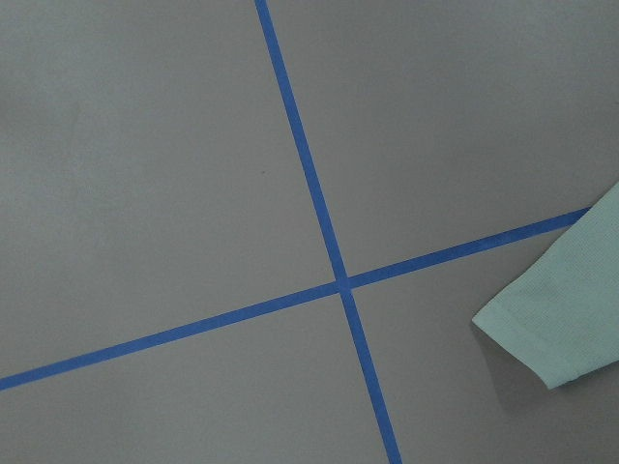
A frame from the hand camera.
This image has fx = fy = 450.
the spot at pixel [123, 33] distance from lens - 0.45 m
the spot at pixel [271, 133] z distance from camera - 0.41 m
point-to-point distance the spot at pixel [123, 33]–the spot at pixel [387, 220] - 0.32 m
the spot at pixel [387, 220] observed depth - 0.39 m
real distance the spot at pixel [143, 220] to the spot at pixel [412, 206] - 0.24 m
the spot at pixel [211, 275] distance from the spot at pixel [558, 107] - 0.34 m
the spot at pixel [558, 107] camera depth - 0.39 m
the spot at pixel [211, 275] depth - 0.40 m
